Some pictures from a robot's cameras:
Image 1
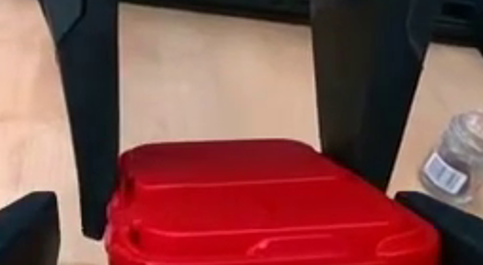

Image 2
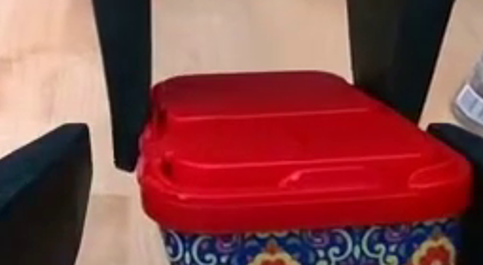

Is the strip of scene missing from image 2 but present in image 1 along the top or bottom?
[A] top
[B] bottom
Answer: [A] top
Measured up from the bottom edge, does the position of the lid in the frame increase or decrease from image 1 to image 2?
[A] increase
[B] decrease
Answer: [A] increase
